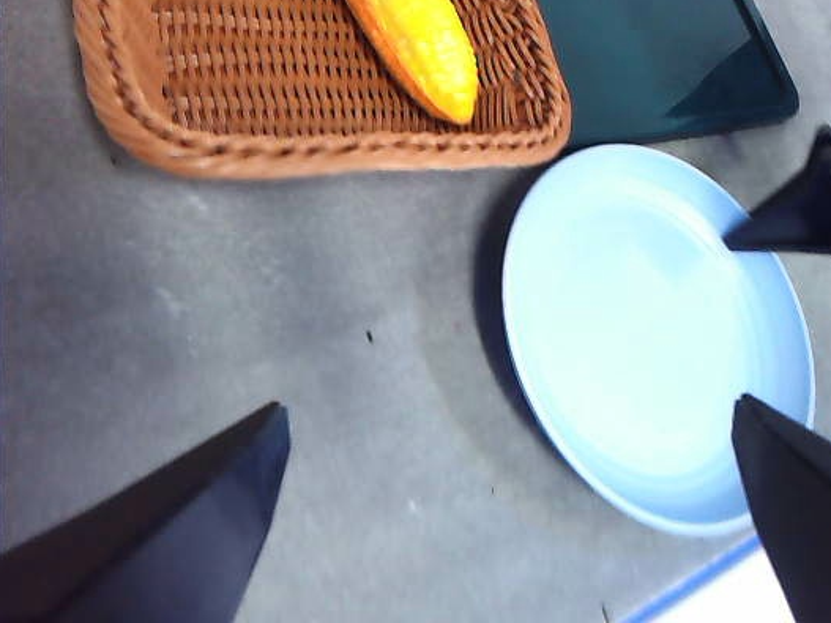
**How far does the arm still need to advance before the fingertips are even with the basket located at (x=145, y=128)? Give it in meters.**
About 0.132 meters.

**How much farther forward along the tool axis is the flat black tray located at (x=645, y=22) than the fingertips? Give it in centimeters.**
About 41.1 centimeters.

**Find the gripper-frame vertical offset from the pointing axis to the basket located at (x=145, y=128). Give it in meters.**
Up by 0.024 meters.

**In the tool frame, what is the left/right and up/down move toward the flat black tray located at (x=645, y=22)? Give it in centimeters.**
Right by 9.0 centimeters, then up by 4.2 centimeters.

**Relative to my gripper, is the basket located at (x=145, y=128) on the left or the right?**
Left.

